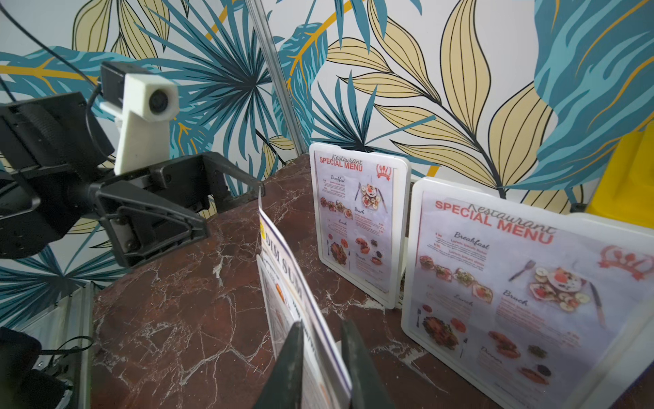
<question>Does the menu near (359, 181) lie left or right of the jaws?</question>
<answer>right</answer>
<question>Teleop check — nudging the hand 0.1 meters forward, would it still be short of the menu near (359, 181)?</question>
<answer>Yes.</answer>
